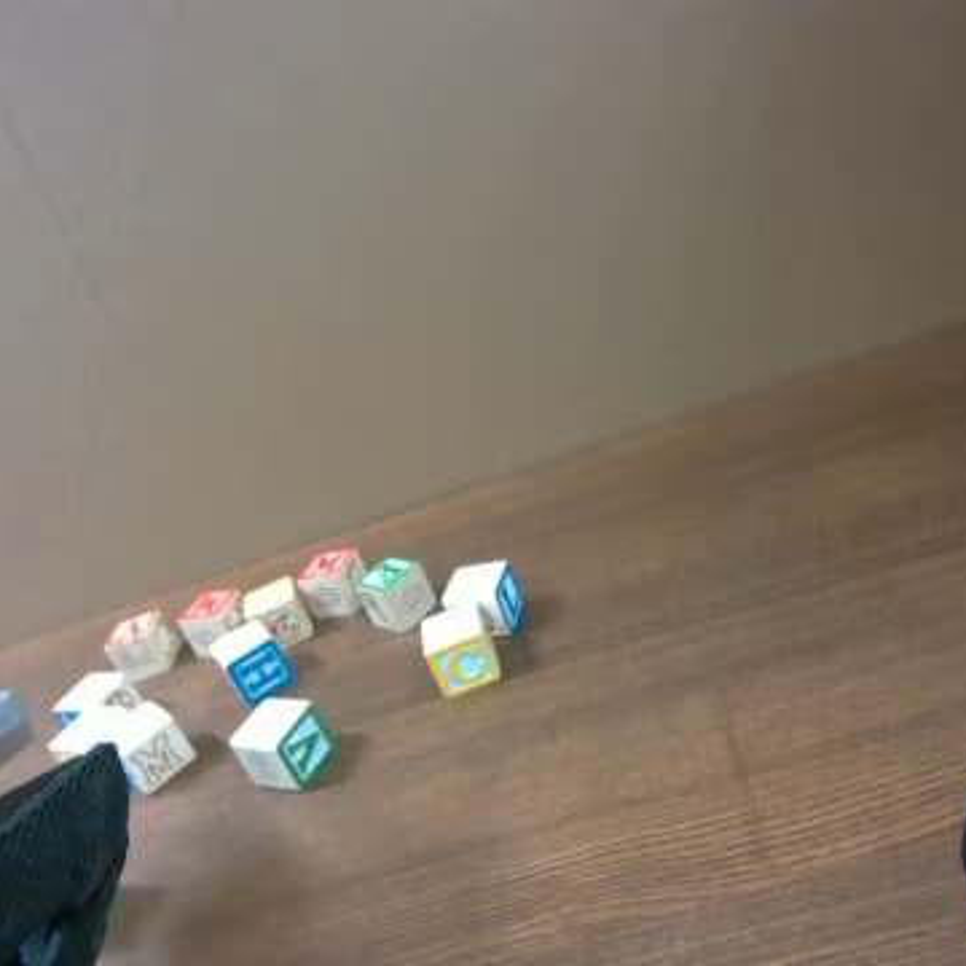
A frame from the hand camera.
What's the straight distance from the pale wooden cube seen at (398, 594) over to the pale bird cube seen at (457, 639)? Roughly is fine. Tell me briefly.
Roughly 8 cm.
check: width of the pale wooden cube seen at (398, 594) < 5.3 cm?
Yes.
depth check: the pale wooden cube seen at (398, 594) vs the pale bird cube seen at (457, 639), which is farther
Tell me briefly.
Looks like the pale wooden cube.
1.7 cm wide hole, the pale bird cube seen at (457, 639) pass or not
No.
